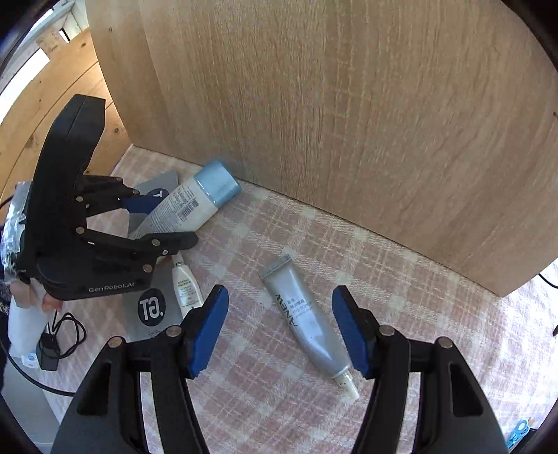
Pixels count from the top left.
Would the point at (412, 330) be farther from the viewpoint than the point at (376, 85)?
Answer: Yep
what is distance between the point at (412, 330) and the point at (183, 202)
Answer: I get 19.8cm.
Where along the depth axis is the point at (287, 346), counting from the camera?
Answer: Estimated at 13.3cm.
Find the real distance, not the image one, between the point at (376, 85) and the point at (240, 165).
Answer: They're about 13.3cm apart.
